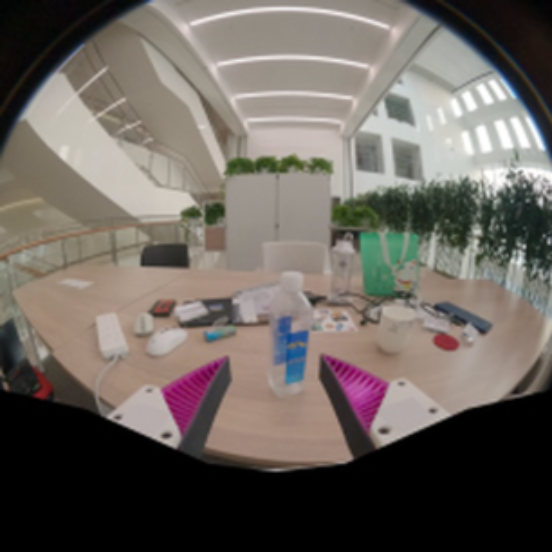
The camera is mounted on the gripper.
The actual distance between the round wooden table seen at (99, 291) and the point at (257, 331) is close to 808 mm.
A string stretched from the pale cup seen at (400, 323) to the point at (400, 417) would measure 375 mm.
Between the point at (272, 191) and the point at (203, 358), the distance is 2801 mm.
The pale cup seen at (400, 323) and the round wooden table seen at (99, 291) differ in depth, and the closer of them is the pale cup.
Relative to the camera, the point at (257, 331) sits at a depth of 539 mm.
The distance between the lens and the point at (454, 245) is 2374 mm.
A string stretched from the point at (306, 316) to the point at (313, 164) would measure 3210 mm.
